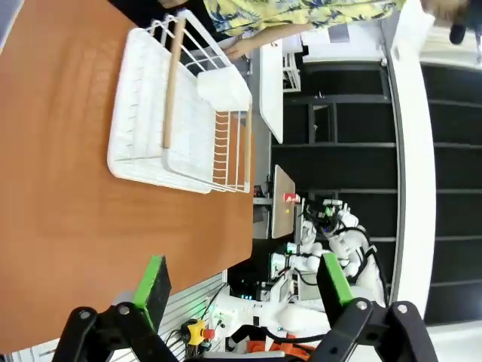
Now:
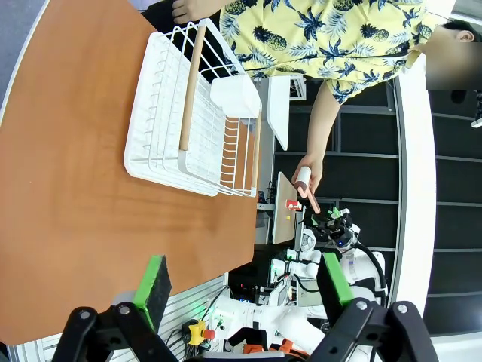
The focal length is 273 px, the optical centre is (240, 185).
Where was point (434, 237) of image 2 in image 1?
[435, 226]
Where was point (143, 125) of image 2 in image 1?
[126, 124]
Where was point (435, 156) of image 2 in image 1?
[433, 143]
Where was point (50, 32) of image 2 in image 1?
[26, 35]
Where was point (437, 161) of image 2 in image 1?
[435, 149]
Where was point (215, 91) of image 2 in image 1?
[202, 85]
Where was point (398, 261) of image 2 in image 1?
[399, 251]
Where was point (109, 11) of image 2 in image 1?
[87, 10]
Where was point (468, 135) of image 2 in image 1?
[466, 120]
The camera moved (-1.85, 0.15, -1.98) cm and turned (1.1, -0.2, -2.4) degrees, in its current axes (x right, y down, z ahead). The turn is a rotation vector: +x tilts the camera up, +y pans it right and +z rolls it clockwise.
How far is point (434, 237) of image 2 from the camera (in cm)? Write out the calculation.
In image 1: (435, 226)
Lens distortion: too large to triangulate
Depth by eye ≈ 254.1 cm
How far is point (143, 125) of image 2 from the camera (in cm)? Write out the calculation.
In image 1: (126, 124)
Lens distortion: too large to triangulate
Depth by eye ≈ 50.5 cm
